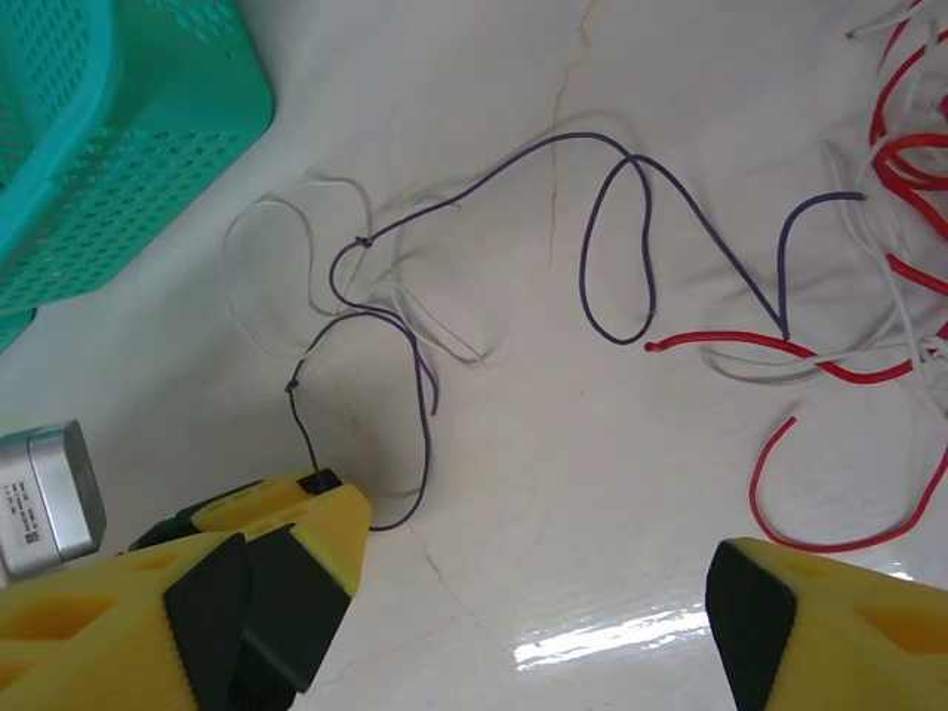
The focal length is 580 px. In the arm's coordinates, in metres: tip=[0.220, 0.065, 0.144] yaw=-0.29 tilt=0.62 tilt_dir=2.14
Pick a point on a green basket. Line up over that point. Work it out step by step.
Green basket: at (134, 99)
Going straight down, the gripper lands at: (652, 425)
Offset right in the image ≈ -0.165 m
Offset up in the image ≈ 0.115 m
Image right, in the arm's axes = (cos(yaw), sin(yaw)) = (cos(-0.29), sin(-0.29)) = (0.958, -0.286)
Image up, in the arm's axes = (-sin(yaw), cos(yaw)) = (0.286, 0.958)
Move = offset right × image right + offset up × image up = -0.165 × (0.958, -0.286) + 0.115 × (0.286, 0.958) = (-0.125, 0.157) m
Goal = tip + move = (0.220, 0.065) + (-0.125, 0.157) = (0.095, 0.222) m
Distance to move = √((-0.125)² + 0.157²) = 0.201 m
Lined up already (within 0.02 m)? 0.201 ≥ 0.02, so no
